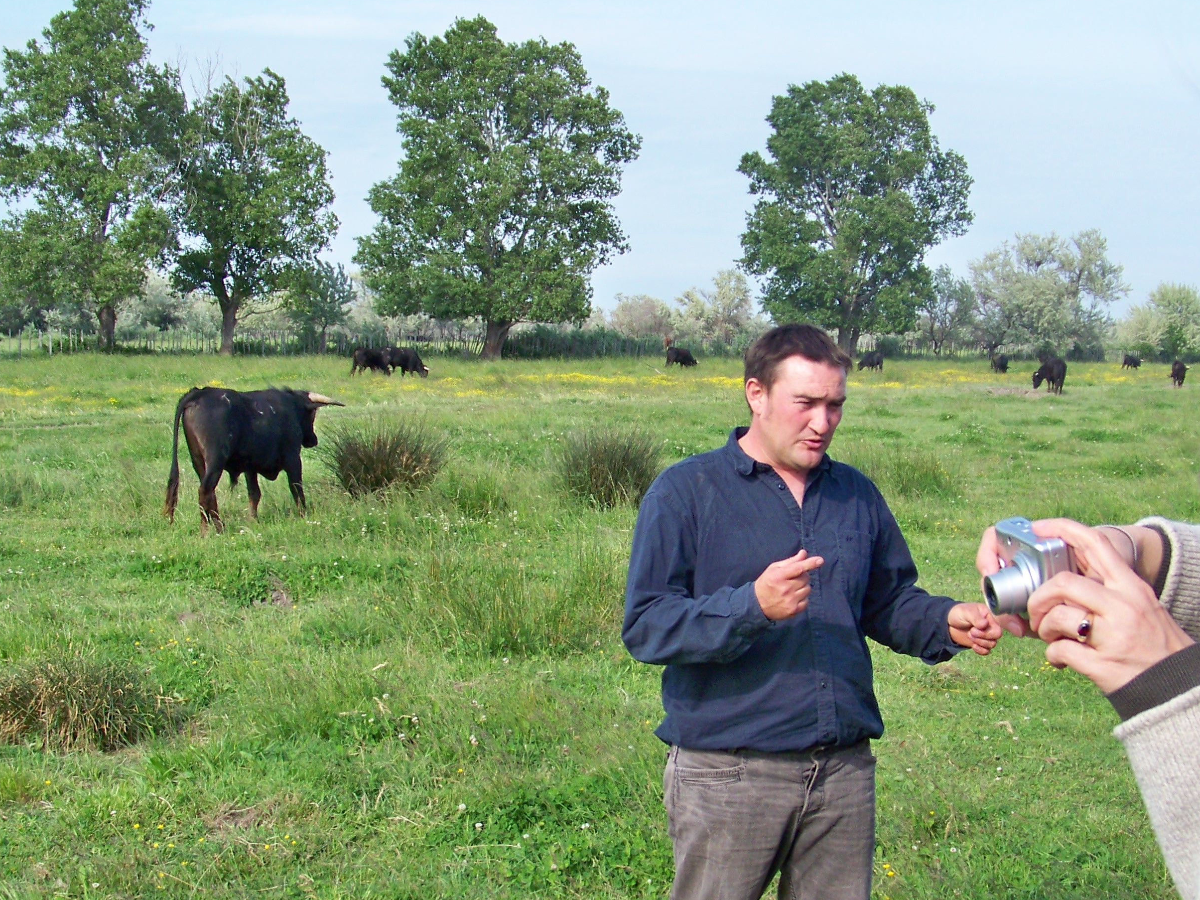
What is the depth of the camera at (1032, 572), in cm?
148.0
